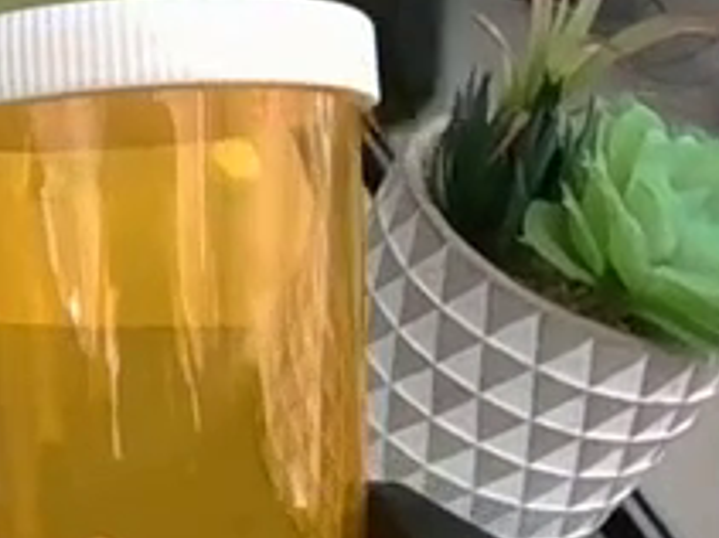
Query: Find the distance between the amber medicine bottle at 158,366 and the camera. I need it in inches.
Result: 3.4
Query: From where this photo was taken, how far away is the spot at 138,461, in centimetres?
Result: 8.8
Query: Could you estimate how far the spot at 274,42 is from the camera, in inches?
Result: 3.5
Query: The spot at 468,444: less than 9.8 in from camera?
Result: No
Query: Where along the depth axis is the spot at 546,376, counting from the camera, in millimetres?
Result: 354
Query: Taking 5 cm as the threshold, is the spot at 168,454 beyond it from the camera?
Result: Yes
